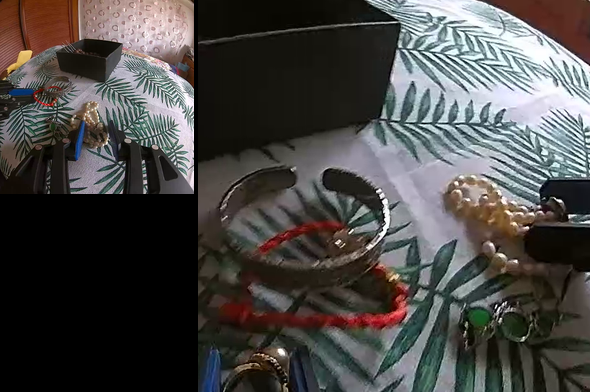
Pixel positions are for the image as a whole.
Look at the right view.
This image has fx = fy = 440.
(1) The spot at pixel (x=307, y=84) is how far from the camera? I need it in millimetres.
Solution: 186
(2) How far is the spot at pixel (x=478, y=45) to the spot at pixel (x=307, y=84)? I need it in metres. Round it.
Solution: 0.22
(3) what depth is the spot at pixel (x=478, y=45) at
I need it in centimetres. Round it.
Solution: 36
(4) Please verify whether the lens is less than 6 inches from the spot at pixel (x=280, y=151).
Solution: No
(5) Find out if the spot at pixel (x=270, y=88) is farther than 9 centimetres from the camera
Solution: Yes
